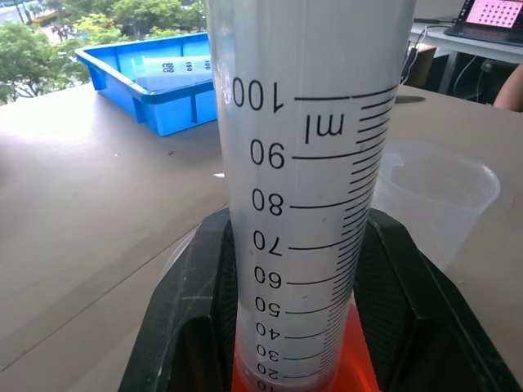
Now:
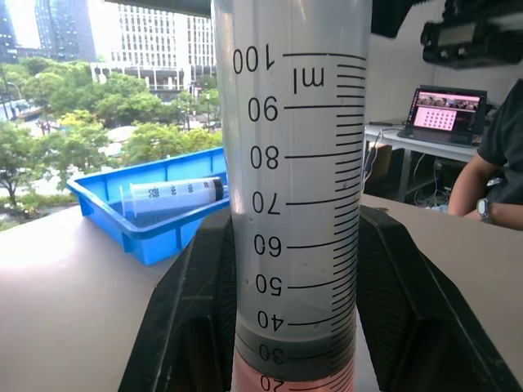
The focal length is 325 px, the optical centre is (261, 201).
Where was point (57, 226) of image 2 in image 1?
[71, 103]
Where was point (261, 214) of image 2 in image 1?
moved
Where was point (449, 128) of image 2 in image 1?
[509, 25]
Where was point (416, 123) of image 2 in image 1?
[469, 19]
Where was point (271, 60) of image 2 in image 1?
moved
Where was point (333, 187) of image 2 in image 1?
moved
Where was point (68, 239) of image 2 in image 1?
[82, 113]
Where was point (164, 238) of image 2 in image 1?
[179, 106]
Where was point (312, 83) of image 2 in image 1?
moved
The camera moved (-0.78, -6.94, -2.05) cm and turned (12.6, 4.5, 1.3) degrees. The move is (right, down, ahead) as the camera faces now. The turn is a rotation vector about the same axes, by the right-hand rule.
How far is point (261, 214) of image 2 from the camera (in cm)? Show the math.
In image 1: it moved, so can't triangulate
Depth: about 7.0 cm
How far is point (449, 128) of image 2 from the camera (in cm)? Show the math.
In image 1: (509, 25)
Lens distortion: too large to triangulate
Depth: about 119.9 cm
